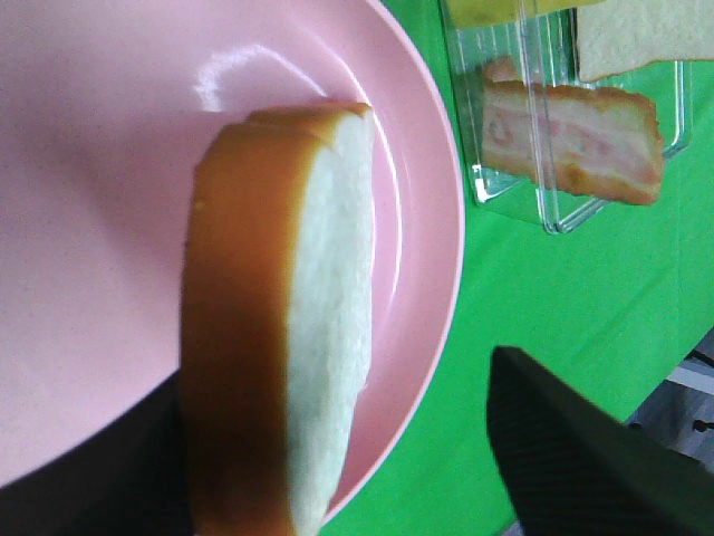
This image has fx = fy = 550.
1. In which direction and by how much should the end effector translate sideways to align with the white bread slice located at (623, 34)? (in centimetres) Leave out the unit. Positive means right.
14.0
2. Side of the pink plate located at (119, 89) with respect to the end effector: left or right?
left
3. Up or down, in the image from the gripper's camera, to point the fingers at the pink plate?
up
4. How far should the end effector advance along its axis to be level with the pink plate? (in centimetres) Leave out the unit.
6.4
